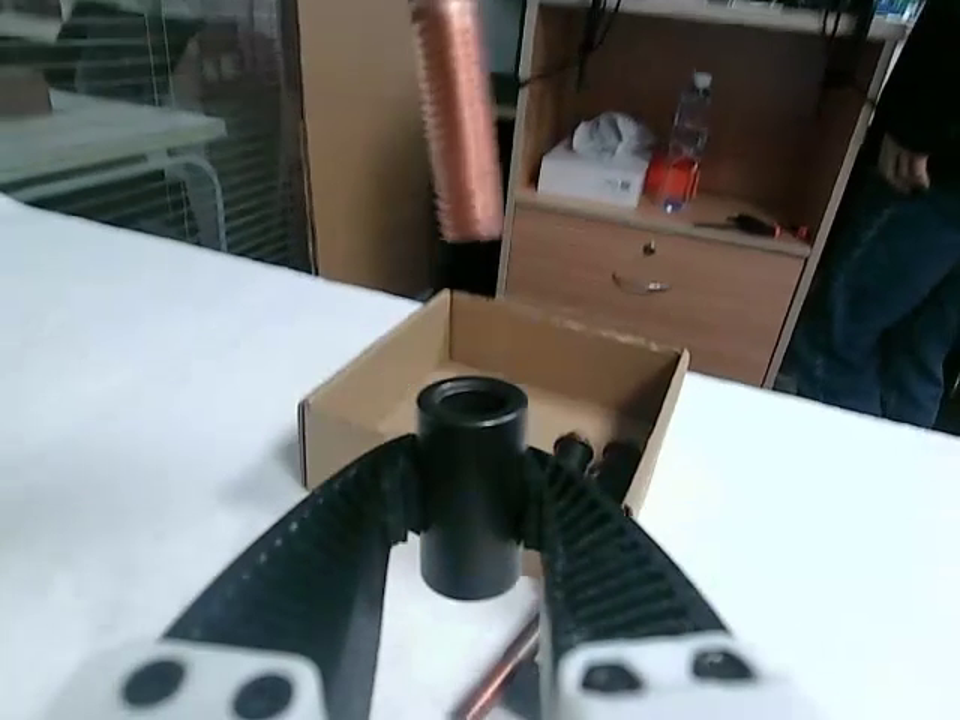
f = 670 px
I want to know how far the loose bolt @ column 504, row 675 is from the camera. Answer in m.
approximately 0.236 m
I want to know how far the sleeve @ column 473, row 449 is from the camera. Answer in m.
approximately 0.121 m
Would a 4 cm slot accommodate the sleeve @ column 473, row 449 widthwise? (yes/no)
yes
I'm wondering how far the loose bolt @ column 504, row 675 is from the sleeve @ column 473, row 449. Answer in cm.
approximately 14.8 cm
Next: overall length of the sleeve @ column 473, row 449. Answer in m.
approximately 0.044 m
